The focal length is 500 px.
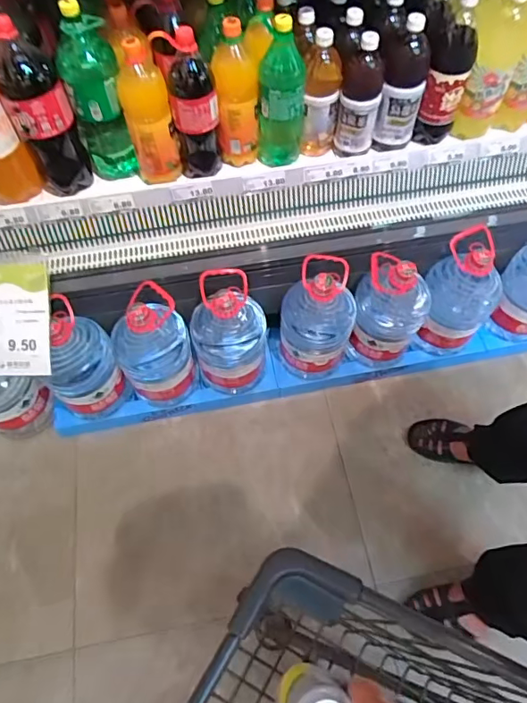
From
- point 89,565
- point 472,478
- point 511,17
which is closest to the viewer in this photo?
point 511,17

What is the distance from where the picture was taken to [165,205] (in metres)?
0.999

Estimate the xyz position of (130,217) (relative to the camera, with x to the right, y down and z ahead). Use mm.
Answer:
(-270, -272, 1009)

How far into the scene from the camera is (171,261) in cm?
98.2

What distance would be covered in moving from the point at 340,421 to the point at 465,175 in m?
0.597

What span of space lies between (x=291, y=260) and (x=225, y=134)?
0.276 meters

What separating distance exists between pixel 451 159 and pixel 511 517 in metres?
0.755

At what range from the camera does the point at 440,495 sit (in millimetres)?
1103

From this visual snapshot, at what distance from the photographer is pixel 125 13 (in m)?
0.846

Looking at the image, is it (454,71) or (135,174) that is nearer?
(454,71)

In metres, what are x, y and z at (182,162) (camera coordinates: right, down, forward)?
(-0.162, -0.378, 0.985)

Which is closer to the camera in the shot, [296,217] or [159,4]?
[159,4]

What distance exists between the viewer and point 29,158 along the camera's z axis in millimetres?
924

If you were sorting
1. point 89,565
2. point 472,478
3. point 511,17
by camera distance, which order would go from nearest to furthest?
point 511,17 < point 89,565 < point 472,478

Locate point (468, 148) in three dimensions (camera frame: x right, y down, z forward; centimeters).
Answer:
(42.5, -42.2, 102.2)

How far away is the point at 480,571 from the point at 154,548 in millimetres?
626

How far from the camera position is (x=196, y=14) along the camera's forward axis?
96.2 centimetres

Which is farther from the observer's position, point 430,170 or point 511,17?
point 430,170

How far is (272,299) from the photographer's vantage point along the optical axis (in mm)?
1114

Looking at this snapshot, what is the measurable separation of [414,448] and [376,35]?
828mm

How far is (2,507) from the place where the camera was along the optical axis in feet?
3.425

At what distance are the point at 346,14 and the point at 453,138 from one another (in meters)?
0.325

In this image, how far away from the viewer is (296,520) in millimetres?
1063
